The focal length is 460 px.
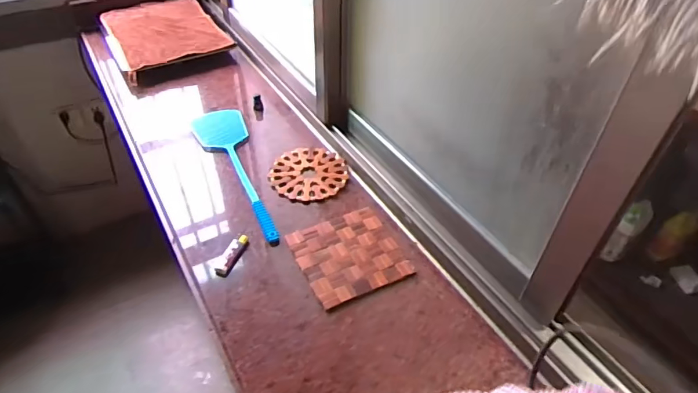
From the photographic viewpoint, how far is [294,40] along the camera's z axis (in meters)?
1.495

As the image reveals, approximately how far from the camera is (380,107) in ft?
3.065

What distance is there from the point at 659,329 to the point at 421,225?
139.5 cm

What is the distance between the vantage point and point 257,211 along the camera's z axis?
0.901m

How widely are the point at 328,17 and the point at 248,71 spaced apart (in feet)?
1.946

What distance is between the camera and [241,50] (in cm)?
135.4

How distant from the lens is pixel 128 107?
203.7 cm

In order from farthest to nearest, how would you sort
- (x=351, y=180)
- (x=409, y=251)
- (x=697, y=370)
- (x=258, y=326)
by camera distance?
(x=697, y=370) → (x=351, y=180) → (x=409, y=251) → (x=258, y=326)

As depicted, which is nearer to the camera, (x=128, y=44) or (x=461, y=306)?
(x=461, y=306)

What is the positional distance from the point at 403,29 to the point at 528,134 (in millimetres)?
312

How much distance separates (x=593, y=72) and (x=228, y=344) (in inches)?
23.64

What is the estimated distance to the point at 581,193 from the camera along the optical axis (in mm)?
546

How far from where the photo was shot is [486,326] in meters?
0.724

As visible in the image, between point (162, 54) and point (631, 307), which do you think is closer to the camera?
point (162, 54)

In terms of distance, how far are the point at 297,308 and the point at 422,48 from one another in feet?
1.545

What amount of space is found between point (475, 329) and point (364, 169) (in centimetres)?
39.8

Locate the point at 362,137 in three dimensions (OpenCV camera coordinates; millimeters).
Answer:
(29, -129, 1019)

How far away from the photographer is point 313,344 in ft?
2.294

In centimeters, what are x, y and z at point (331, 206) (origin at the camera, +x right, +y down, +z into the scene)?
(-3.5, 1.9, 91.5)

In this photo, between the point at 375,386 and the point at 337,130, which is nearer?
the point at 375,386

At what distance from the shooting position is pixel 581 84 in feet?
1.666

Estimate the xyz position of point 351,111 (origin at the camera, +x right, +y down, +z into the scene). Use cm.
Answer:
(0.4, -18.6, 100.7)

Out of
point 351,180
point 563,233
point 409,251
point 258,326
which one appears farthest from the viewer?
point 351,180
